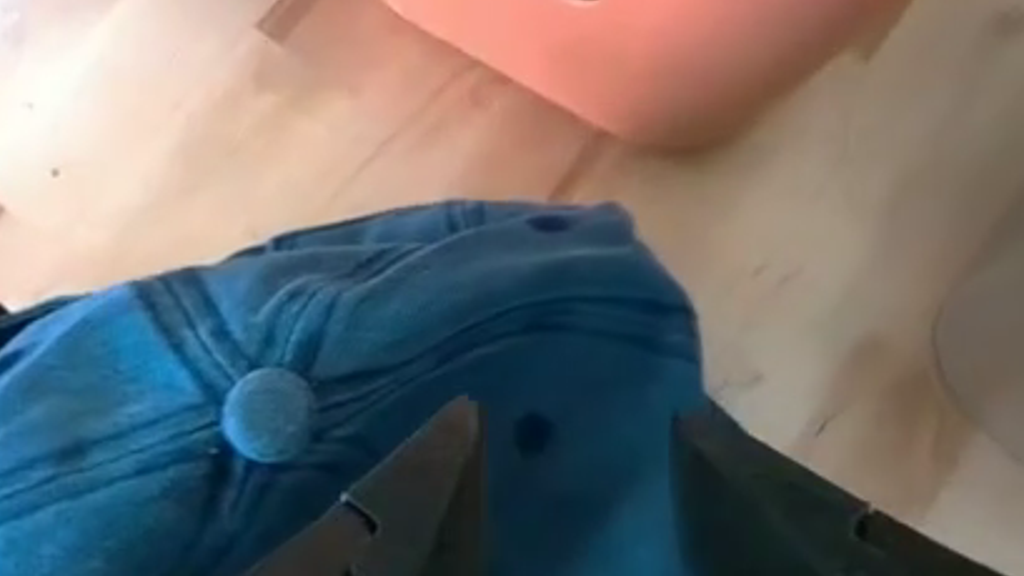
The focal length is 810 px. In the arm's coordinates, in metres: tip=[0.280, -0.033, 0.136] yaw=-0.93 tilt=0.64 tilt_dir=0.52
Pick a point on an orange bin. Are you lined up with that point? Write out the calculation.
Orange bin: pixel (704, 28)
Spot straight below the gripper: (526, 482)
Offset right in the picture ≈ 0.034 m
Offset up in the picture ≈ 0.092 m
Picture right, in the arm's axes = (cos(yaw), sin(yaw)) = (cos(-0.93), sin(-0.93)) = (0.598, -0.802)
Picture up, in the arm's axes = (-sin(yaw), cos(yaw)) = (0.802, 0.598)
Move = offset right · picture right + offset up · picture up = 0.034 · (0.598, -0.802) + 0.092 · (0.802, 0.598) = (0.094, 0.028) m
Goal = tip + move = (0.280, -0.033) + (0.094, 0.028) = (0.374, -0.005) m
Distance to move = √(0.094² + 0.028²) = 0.098 m
Lined up (within 0.02 m)? 0.098 ≥ 0.02, so no
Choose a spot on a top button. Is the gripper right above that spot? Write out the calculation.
Top button: pixel (266, 419)
Spot straight below the gripper: (526, 482)
Offset right in the picture ≈ -0.053 m
Offset up in the picture ≈ 0.009 m
Picture right, in the arm's axes = (cos(yaw), sin(yaw)) = (cos(-0.93), sin(-0.93)) = (0.598, -0.802)
Picture up, in the arm's axes = (-sin(yaw), cos(yaw)) = (0.802, 0.598)
Move = offset right · picture right + offset up · picture up = -0.053 · (0.598, -0.802) + 0.009 · (0.802, 0.598) = (-0.024, 0.048) m
Goal = tip + move = (0.280, -0.033) + (-0.024, 0.048) = (0.256, 0.015) m
Distance to move = √((-0.024)² + 0.048²) = 0.054 m
Lined up (within 0.02 m)? 0.054 ≥ 0.02, so no
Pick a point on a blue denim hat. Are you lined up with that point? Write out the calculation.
Blue denim hat: pixel (171, 406)
Spot straight below the gripper: (526, 482)
Offset right in the picture ≈ -0.073 m
Offset up in the picture ≈ 0.012 m
Picture right, in the arm's axes = (cos(yaw), sin(yaw)) = (cos(-0.93), sin(-0.93)) = (0.598, -0.802)
Picture up, in the arm's axes = (-sin(yaw), cos(yaw)) = (0.802, 0.598)
Move = offset right · picture right + offset up · picture up = -0.073 · (0.598, -0.802) + 0.012 · (0.802, 0.598) = (-0.034, 0.066) m
Goal = tip + move = (0.280, -0.033) + (-0.034, 0.066) = (0.246, 0.033) m
Distance to move = √((-0.034)² + 0.066²) = 0.074 m
Lined up (within 0.02 m)? 0.074 ≥ 0.02, so no
